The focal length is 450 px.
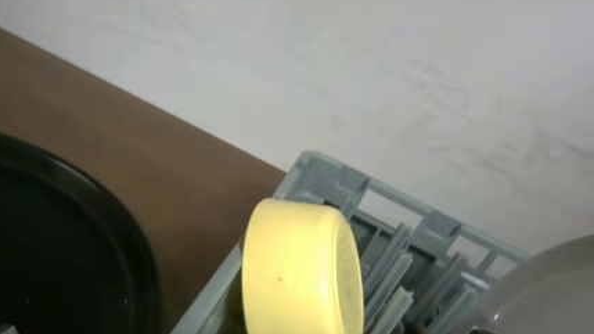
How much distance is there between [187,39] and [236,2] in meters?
0.09

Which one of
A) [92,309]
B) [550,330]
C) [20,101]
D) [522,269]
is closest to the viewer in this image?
[92,309]

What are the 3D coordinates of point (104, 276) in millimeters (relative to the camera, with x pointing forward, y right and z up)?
(323, -147, -83)

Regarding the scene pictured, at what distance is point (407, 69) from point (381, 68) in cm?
3.1

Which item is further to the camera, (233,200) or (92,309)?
(233,200)

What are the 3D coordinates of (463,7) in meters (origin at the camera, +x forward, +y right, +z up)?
(0.549, 0.187, 0.181)

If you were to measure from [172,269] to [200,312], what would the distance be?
0.607 ft

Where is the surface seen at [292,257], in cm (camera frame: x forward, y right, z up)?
(24.7, -0.3, -5.0)

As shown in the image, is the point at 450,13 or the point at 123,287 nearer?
the point at 123,287

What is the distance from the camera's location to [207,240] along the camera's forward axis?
0.43 metres

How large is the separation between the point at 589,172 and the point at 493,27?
0.677 ft

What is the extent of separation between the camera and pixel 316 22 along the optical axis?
58.4 cm

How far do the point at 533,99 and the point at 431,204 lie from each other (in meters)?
0.17

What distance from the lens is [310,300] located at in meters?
0.24

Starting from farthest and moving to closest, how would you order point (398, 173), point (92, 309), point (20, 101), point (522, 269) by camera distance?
point (398, 173) > point (20, 101) > point (522, 269) > point (92, 309)

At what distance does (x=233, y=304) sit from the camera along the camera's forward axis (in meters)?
0.25

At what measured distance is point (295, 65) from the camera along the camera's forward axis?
23.82 inches

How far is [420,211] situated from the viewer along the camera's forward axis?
1.519ft

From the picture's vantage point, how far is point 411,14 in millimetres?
561

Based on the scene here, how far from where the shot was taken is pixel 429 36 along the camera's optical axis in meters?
0.56

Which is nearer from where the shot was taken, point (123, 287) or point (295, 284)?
point (295, 284)

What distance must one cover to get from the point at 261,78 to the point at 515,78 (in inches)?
12.09

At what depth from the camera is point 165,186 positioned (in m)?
0.48
